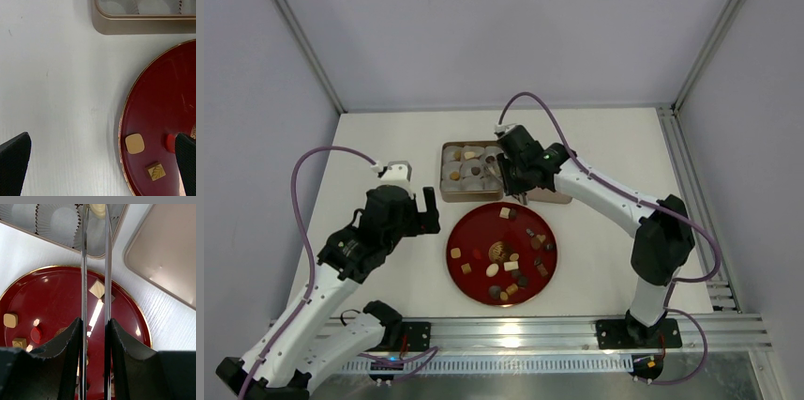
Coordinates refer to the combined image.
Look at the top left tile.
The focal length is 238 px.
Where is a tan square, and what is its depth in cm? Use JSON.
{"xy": [135, 143], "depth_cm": 34.0}
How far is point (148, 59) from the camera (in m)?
0.364
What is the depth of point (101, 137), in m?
0.348
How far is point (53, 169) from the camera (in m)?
0.337
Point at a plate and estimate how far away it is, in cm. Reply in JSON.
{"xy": [179, 98], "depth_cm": 36.2}
